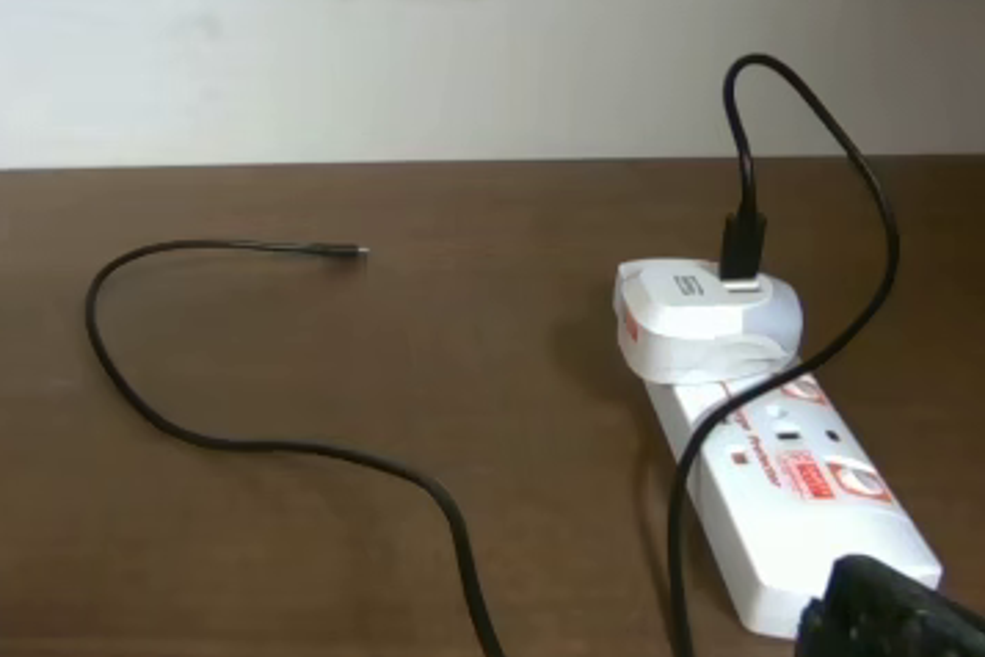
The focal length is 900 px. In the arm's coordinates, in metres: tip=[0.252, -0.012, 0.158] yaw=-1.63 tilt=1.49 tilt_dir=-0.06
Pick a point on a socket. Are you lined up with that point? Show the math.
Socket: pixel (779, 476)
Where the gripper would land if it went straight down: below the picture
Error right in the picture: about 0.132 m
Error up in the picture: about 0.174 m
Picture right, in the arm's axes = (cos(yaw), sin(yaw)) = (cos(-1.63), sin(-1.63)) = (-0.059, -0.998)
Picture up, in the arm's axes = (-sin(yaw), cos(yaw)) = (0.998, -0.059)
Move = error right * picture right + error up * picture up = 0.132 * (-0.059, -0.998) + 0.174 * (0.998, -0.059) = (0.166, -0.142) m
New position = tip + move = (0.252, -0.012) + (0.166, -0.142) = (0.418, -0.154) m
Length of the move = sqrt(0.166^2 + (-0.142)^2) = 0.218 m
Lined up (within 0.02 m)? 0.218 >= 0.02, so no
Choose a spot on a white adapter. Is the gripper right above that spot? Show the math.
White adapter: pixel (704, 316)
Where the gripper would land if it went straight down: below the picture
Error right in the picture: about 0.120 m
Error up in the picture: about 0.238 m
Picture right, in the arm's axes = (cos(yaw), sin(yaw)) = (cos(-1.63), sin(-1.63)) = (-0.059, -0.998)
Picture up, in the arm's axes = (-sin(yaw), cos(yaw)) = (0.998, -0.059)
Move = error right * picture right + error up * picture up = 0.120 * (-0.059, -0.998) + 0.238 * (0.998, -0.059) = (0.230, -0.134) m
New position = tip + move = (0.252, -0.012) + (0.230, -0.134) = (0.482, -0.146) m
Length of the move = sqrt(0.230^2 + (-0.134)^2) = 0.266 m
Lined up (within 0.02 m)? 0.266 >= 0.02, so no
